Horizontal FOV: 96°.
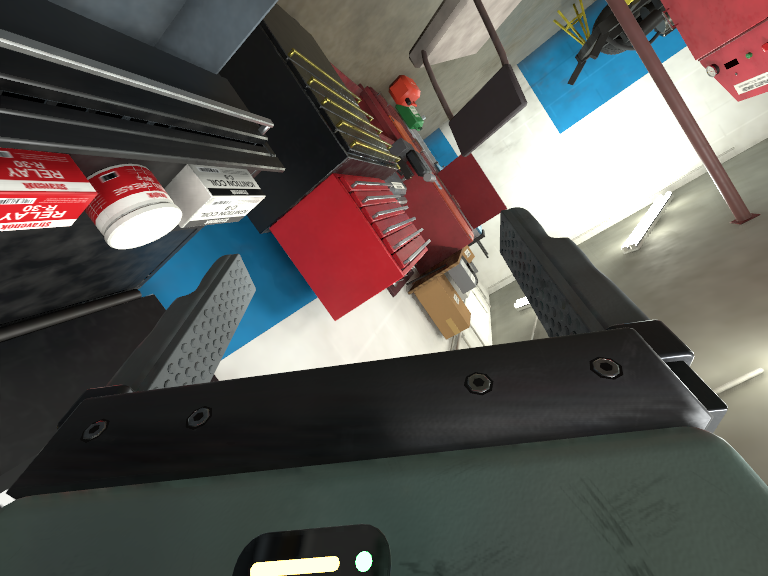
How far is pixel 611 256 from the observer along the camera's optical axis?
447.3 cm

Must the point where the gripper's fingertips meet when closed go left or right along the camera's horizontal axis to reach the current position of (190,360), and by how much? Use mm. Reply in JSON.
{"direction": "left", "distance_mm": 54}

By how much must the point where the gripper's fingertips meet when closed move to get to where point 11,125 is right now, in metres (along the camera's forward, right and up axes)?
(0.132, -0.298, 0.117)

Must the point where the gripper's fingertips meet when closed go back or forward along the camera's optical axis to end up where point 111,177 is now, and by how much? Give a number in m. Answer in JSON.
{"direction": "forward", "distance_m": 0.260}

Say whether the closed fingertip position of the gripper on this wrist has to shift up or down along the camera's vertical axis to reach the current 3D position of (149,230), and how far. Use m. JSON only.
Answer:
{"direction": "up", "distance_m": 0.060}

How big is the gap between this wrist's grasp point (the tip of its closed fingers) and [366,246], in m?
1.107

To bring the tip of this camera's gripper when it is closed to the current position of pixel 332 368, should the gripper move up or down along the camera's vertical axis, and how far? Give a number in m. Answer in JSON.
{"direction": "down", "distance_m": 0.031}

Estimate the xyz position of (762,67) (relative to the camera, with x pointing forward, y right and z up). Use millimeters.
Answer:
(2050, 2227, 1298)

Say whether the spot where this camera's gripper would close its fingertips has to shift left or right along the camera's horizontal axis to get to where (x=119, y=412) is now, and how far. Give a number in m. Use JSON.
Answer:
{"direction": "left", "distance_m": 0.045}

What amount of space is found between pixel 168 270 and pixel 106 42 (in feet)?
2.528

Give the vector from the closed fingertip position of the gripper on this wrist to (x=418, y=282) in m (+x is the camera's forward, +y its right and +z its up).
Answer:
(2.716, 0.290, 0.030)

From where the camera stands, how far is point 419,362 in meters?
0.065

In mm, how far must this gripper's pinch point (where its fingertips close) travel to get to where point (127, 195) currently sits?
410

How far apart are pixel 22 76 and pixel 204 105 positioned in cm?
19.3

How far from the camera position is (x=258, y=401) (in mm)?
64

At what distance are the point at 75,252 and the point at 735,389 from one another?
9.070ft

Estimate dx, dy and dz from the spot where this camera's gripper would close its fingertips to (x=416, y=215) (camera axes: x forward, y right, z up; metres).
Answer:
(2.971, 0.297, 0.634)

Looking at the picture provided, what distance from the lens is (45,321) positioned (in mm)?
632

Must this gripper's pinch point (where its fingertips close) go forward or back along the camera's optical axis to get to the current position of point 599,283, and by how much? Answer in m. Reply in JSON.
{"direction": "back", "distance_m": 0.058}

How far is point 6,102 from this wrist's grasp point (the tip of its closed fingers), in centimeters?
36.7
